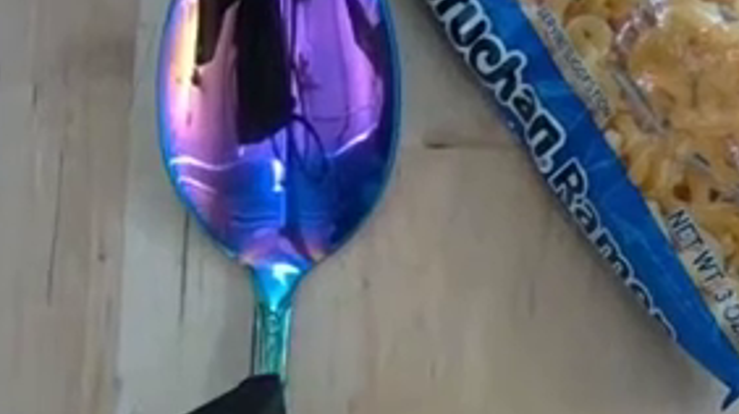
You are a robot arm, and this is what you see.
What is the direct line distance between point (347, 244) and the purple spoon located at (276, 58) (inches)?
About 1.5 inches.
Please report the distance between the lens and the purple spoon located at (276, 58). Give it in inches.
About 5.9 inches.
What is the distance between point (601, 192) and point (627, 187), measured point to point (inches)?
About 0.2 inches.
